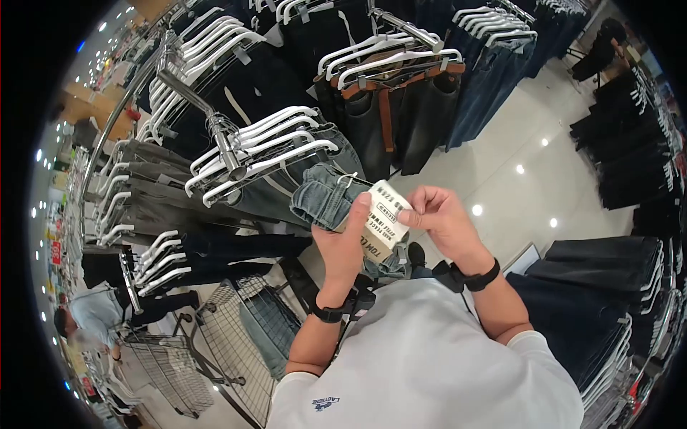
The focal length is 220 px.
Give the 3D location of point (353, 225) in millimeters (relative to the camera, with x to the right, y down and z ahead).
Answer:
(-13, -6, 266)

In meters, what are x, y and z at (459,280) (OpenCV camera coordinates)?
(0.158, 0.085, 0.337)

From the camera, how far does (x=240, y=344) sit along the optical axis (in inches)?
36.35

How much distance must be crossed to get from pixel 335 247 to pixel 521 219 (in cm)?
168.9

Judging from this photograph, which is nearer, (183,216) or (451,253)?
(451,253)

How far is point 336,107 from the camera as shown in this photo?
607 mm

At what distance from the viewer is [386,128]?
0.752 meters

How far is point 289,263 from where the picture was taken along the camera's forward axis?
1.547 meters

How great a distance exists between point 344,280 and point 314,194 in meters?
0.120

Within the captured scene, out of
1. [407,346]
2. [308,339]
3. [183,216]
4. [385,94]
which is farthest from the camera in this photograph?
[183,216]

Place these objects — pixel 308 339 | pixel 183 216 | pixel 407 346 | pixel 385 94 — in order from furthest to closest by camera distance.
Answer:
pixel 183 216 > pixel 385 94 > pixel 308 339 > pixel 407 346

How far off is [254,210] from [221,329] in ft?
2.327

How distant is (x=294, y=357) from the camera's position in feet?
1.145

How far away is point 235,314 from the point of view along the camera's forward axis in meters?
1.025

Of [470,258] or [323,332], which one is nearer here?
[470,258]

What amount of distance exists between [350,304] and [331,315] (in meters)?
0.037

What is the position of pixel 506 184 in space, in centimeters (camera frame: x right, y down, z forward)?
(110.5, -35.4, 143.2)

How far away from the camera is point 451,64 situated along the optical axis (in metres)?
0.460

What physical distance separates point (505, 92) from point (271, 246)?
1.754 m

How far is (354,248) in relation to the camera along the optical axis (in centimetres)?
27.6

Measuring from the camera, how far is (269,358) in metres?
0.928

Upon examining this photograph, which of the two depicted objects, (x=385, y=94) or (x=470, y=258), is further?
(x=385, y=94)

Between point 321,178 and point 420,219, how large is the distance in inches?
5.36
